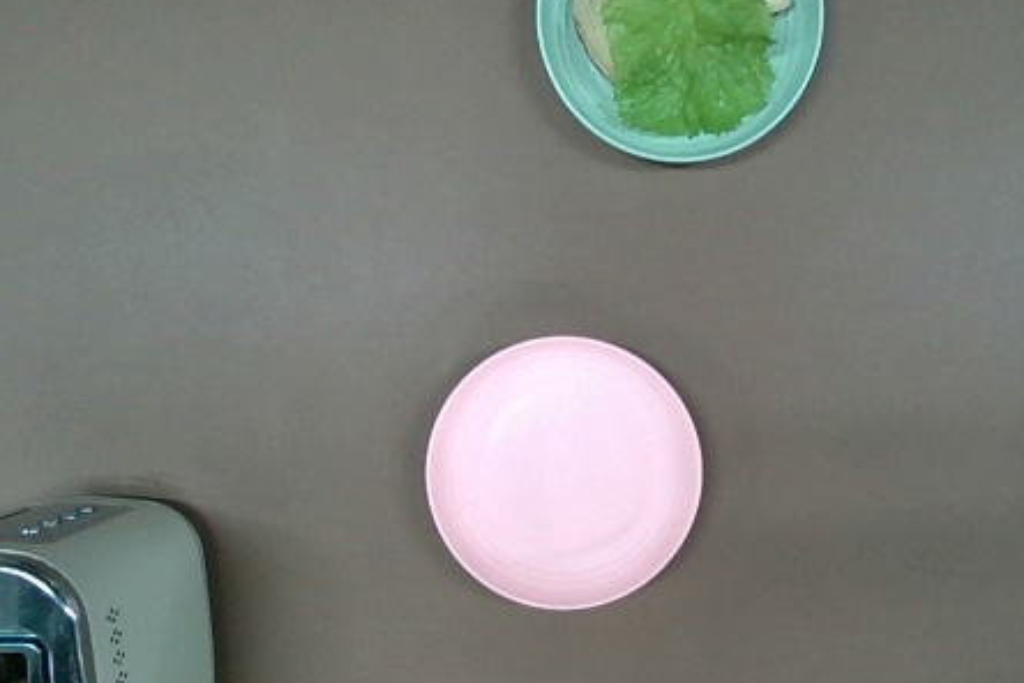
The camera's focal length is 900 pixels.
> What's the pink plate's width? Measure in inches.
7.8 inches.
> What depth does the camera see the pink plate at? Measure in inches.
26.1 inches.
